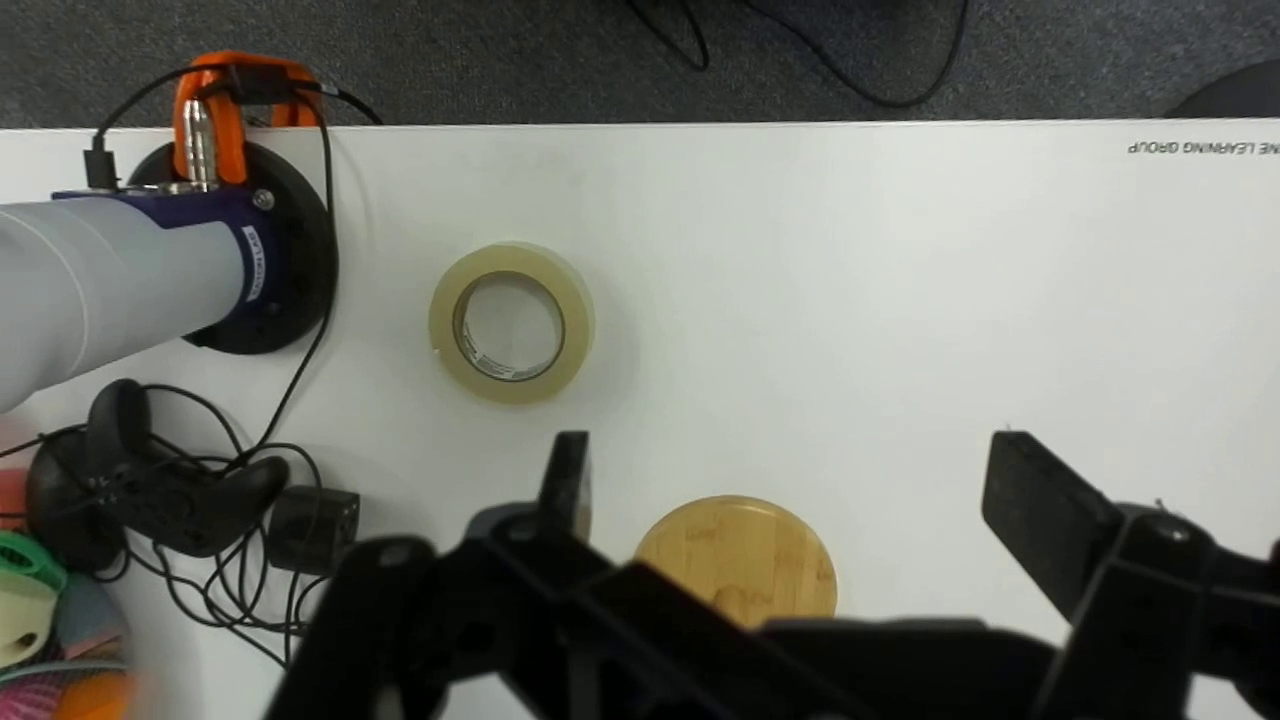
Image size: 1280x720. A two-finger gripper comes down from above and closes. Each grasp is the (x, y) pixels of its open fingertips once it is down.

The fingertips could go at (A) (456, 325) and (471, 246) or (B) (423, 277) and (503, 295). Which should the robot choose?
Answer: B

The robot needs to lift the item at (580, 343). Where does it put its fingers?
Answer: [[447, 253], [491, 296]]

